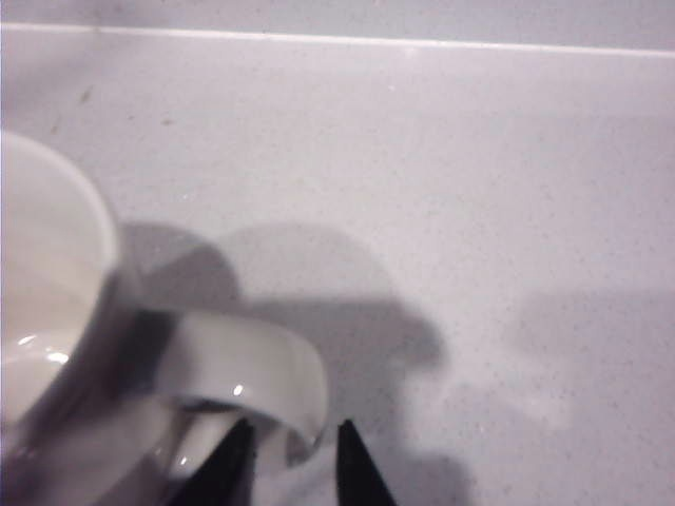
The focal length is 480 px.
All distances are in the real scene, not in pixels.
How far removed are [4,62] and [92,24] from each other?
5.3cm

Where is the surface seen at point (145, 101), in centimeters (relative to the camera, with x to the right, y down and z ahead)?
(-10.4, -7.9, 25.3)

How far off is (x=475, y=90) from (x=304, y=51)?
10.6 cm

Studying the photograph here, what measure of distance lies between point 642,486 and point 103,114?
0.28 metres

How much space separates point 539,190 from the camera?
0.24 metres

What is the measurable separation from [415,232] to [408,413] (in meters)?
0.08

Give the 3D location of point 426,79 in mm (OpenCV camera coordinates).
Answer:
(49, -102, 287)

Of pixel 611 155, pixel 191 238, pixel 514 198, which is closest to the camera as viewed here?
pixel 191 238

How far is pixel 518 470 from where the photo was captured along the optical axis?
15.6 centimetres

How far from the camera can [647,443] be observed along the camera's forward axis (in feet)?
0.54

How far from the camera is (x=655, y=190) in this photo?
9.62 inches

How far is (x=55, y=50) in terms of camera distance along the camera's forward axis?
273 millimetres

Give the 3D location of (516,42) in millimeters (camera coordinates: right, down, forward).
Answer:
(112, -135, 312)

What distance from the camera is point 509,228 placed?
22.0cm

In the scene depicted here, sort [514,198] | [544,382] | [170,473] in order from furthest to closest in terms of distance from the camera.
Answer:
[514,198]
[544,382]
[170,473]

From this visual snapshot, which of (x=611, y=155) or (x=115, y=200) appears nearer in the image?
(x=115, y=200)

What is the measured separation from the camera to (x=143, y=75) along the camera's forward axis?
26.6 centimetres

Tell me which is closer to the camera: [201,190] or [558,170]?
[201,190]

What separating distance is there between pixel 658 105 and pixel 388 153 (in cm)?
17.9

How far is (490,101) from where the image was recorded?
0.914ft

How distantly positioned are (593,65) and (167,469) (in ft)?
1.08

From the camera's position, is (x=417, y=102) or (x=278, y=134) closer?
(x=278, y=134)

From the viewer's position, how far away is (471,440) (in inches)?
6.34
